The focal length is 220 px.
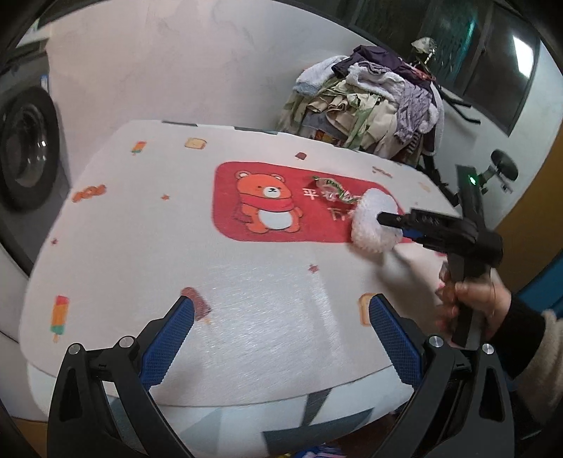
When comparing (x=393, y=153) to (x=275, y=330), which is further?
(x=393, y=153)

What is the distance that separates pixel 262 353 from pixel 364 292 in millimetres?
148

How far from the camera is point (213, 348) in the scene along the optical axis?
0.17m

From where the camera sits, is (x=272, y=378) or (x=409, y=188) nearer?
(x=272, y=378)

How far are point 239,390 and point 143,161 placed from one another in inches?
14.23

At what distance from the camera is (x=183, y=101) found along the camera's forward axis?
829 mm

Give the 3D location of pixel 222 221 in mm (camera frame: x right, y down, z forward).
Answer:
(-74, -16, 269)

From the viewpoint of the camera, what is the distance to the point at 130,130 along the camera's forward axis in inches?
13.97

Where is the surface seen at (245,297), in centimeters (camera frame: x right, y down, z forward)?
(-3.5, 6.5, 21.3)

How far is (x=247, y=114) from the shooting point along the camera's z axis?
1.03 metres

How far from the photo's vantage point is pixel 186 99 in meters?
0.83

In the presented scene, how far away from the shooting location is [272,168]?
1.249ft

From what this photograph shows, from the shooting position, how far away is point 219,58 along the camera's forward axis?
73.0cm

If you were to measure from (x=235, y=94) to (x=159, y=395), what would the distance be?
116.2 centimetres

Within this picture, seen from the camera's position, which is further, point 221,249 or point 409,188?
point 409,188

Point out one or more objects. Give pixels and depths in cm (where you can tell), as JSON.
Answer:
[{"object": "exercise bike", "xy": [503, 169]}, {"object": "printed table cover", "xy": [141, 229], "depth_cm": 22.5}, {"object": "washing machine", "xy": [25, 148]}]

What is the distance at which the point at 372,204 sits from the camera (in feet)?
0.99

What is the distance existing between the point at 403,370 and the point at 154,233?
0.867ft
